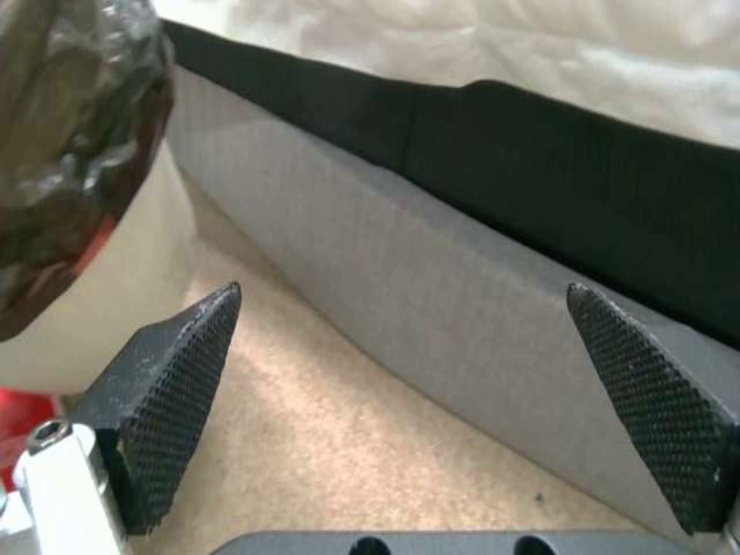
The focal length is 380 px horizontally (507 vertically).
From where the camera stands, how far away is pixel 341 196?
1.372 ft

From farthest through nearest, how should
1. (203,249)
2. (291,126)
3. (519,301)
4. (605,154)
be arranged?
(203,249) → (291,126) → (519,301) → (605,154)

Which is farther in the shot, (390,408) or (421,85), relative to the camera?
(390,408)

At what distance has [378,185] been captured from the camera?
38.8 centimetres

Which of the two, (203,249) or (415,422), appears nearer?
(415,422)

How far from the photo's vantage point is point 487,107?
31.1cm

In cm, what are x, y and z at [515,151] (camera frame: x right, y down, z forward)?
(11.9, -8.0, 31.6)

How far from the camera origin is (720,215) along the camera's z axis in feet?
0.84

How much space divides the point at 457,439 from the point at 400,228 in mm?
210

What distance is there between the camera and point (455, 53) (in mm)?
286

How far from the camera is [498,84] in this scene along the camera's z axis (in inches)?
11.69

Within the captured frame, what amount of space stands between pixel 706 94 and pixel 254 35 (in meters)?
0.37

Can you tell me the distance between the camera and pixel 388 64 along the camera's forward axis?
1.039ft

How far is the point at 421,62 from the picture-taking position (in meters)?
0.30

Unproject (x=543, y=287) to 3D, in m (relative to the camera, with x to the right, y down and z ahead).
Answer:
(0.154, 0.006, 0.340)

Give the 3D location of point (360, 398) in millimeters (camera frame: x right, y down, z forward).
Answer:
(-17, 112, 465)

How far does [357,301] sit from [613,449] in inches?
11.72

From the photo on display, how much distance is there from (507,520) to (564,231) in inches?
9.55

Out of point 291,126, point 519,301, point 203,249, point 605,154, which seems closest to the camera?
point 605,154

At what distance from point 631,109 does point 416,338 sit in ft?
0.87

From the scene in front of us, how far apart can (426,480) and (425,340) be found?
11.6 centimetres

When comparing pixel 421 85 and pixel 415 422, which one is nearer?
pixel 421 85

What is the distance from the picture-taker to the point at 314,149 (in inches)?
16.52
